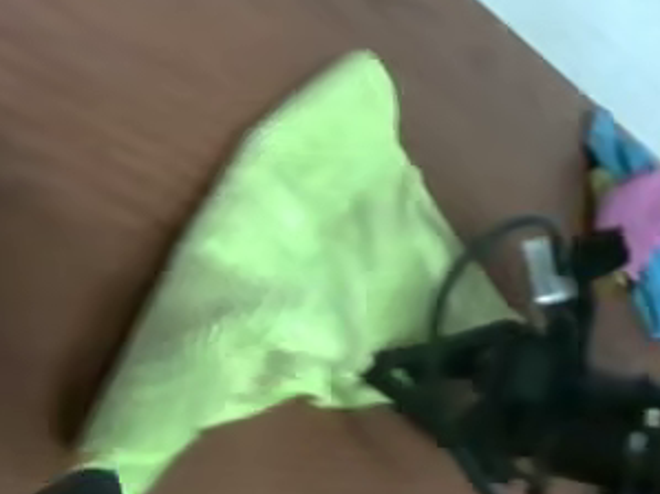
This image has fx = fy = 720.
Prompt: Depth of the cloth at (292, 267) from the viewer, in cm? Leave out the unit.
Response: 33.7

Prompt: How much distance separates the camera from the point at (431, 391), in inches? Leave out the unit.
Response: 13.4

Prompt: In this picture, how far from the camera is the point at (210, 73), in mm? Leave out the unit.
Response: 370

